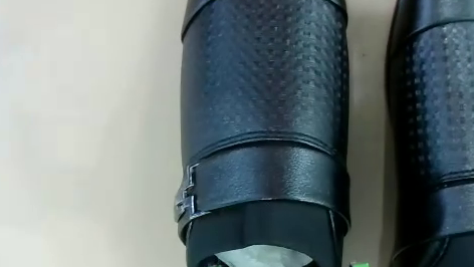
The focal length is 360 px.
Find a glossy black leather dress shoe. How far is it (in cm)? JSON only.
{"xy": [263, 198], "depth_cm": 13.1}
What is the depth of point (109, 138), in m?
0.22
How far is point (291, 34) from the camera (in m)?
0.15
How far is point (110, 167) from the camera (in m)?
0.23
